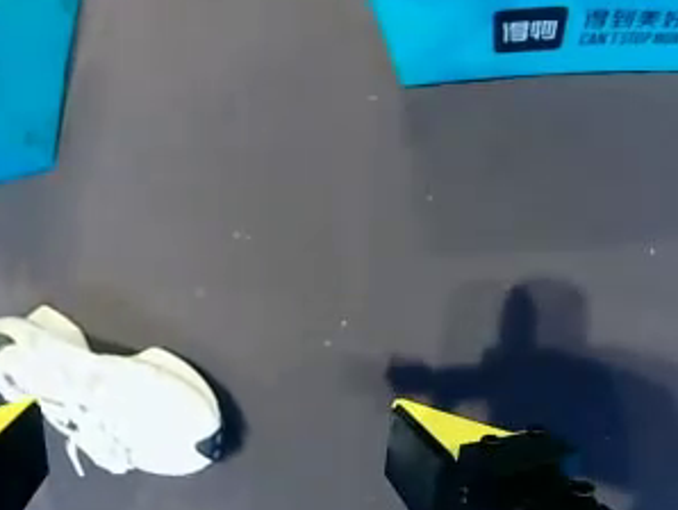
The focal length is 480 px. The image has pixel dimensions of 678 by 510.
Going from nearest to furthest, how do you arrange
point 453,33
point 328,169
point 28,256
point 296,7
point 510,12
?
point 510,12
point 453,33
point 328,169
point 296,7
point 28,256

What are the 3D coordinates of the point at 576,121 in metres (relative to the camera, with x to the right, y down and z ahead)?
(0.201, -0.103, 0.350)

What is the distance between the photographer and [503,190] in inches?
14.21

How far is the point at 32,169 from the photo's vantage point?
0.491m

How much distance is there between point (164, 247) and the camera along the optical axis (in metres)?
0.434

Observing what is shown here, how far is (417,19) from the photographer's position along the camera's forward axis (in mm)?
295

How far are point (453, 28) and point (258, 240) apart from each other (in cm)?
23.6

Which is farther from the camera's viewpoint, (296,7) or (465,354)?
(296,7)

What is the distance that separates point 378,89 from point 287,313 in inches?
8.08

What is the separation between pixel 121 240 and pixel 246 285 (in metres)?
0.153

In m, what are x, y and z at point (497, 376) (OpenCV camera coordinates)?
(0.123, 0.091, 0.343)

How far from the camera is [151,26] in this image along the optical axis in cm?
48.3

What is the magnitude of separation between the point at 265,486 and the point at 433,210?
0.874ft

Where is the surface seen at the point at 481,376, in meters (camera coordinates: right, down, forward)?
(0.111, 0.091, 0.347)

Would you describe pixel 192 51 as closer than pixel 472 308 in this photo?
No

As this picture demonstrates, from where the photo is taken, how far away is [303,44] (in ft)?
1.392

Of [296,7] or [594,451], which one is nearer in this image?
[594,451]

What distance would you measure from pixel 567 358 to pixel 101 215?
1.520 feet

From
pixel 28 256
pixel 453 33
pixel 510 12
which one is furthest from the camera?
pixel 28 256

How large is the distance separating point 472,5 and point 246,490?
1.358 ft

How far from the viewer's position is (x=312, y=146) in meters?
0.408

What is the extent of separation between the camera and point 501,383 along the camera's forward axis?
0.342 m

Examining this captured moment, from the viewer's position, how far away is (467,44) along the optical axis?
0.322m
